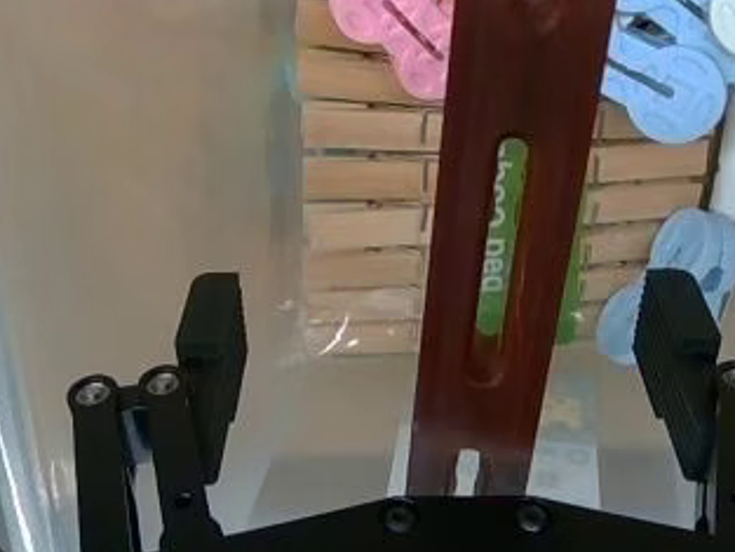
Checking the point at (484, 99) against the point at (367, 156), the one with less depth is the point at (484, 99).
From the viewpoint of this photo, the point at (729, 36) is 22.4cm away.
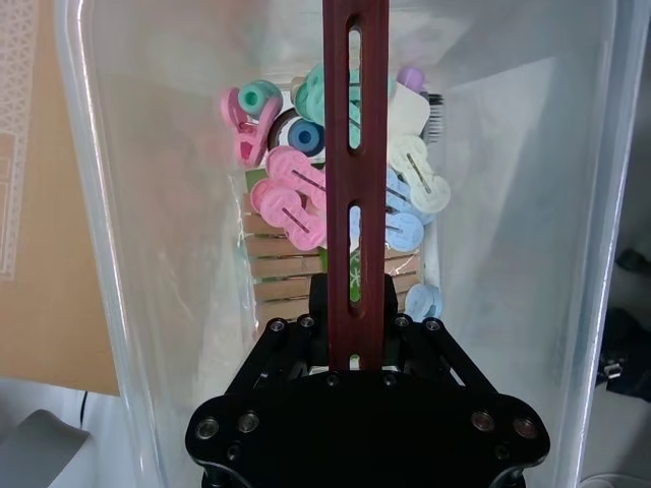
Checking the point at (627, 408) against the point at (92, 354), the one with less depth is the point at (92, 354).
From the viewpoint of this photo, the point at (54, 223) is 45.9cm away.
